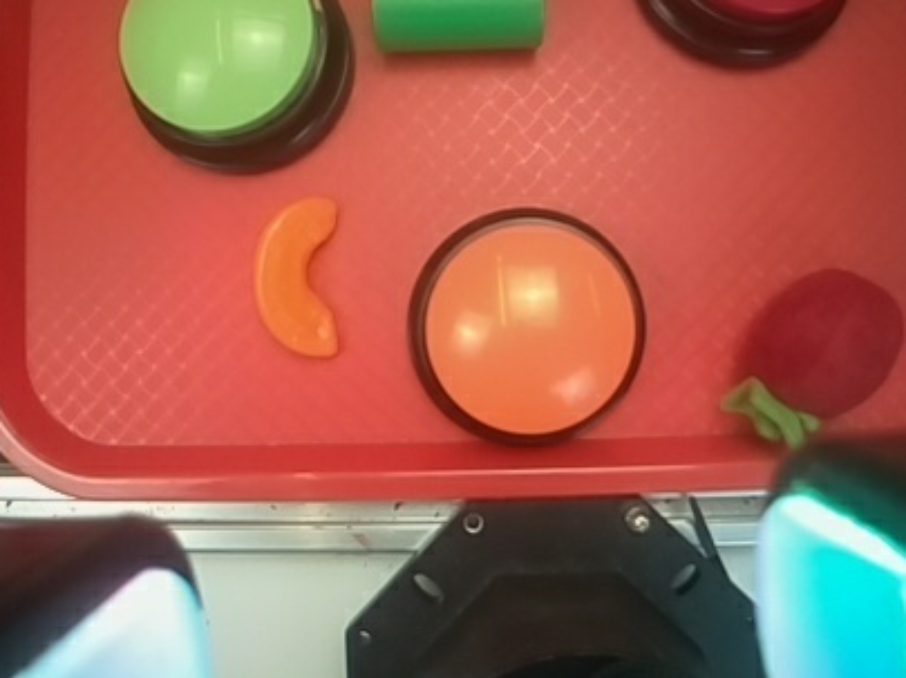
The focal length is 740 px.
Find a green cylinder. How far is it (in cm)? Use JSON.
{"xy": [470, 7], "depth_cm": 27.2}
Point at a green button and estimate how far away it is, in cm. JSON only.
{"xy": [222, 19], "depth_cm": 25.6}
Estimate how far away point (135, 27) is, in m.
0.257
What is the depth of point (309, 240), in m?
0.277
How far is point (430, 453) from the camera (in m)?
0.282
